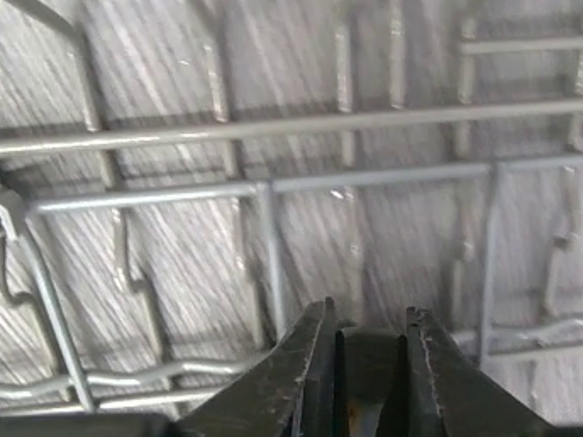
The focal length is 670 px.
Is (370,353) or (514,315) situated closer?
(370,353)

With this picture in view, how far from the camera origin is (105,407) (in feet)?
0.671

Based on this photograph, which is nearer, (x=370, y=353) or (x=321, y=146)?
(x=370, y=353)

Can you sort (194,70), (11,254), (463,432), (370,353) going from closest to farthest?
(463,432) → (370,353) → (194,70) → (11,254)

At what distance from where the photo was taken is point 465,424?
0.076 metres

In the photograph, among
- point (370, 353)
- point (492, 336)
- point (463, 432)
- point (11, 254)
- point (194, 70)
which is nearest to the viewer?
point (463, 432)

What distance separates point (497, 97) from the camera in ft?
0.525

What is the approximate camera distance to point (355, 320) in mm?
195

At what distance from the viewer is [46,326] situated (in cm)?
19.2

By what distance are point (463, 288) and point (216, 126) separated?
86 millimetres

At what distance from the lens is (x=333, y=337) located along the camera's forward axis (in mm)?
122

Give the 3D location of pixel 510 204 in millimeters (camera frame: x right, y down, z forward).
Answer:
(60, -4, 176)

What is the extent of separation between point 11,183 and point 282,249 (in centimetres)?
6.7

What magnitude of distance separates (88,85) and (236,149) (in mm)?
35

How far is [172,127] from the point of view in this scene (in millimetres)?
161

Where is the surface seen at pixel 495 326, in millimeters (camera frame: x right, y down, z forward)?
(63, 33, 198)

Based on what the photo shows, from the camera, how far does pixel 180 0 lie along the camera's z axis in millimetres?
147

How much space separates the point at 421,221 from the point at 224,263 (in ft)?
0.179

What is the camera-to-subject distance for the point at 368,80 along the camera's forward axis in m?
0.158

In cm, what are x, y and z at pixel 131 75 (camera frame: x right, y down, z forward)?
(-3.5, -3.2, 15.6)

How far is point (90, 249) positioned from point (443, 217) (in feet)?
0.305

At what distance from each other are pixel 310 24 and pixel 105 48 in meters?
0.045

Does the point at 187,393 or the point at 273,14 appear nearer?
the point at 273,14
